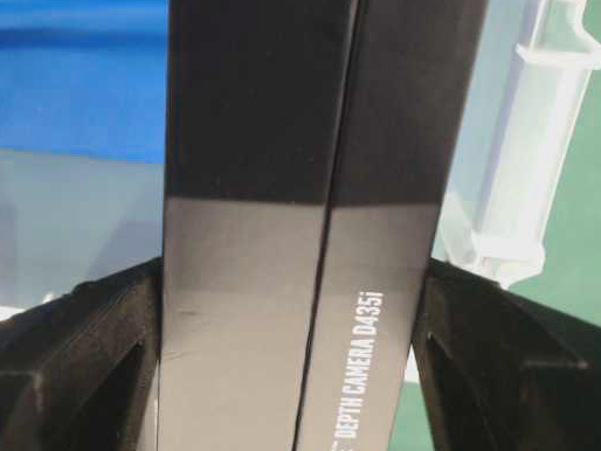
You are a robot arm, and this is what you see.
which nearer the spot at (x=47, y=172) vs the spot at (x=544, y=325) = the spot at (x=544, y=325)
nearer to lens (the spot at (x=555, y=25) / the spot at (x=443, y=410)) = the spot at (x=443, y=410)
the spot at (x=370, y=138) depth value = 12.6 cm
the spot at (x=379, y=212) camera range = 13.3 cm
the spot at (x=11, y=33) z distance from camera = 38.8 cm
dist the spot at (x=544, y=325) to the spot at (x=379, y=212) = 3.8 cm
